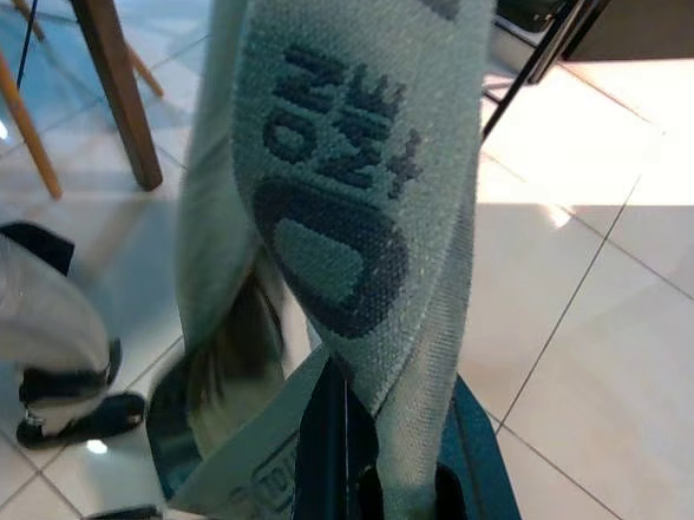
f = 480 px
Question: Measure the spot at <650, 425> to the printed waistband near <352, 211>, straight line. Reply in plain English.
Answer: A string stretched from the spot at <650, 425> to the printed waistband near <352, 211> would measure 104.9 cm.

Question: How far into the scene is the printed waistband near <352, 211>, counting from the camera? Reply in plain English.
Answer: From the lens, the printed waistband near <352, 211> is about 6.0 cm away.

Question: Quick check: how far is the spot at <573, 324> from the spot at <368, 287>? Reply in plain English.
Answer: The actual distance between the spot at <573, 324> and the spot at <368, 287> is close to 102.2 cm.

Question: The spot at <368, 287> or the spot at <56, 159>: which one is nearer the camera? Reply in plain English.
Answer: Of the spot at <368, 287> and the spot at <56, 159>, the camera is closer to the spot at <368, 287>.

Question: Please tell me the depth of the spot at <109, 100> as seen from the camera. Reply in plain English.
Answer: Judging by eye, the spot at <109, 100> is 77.2 cm from the camera.

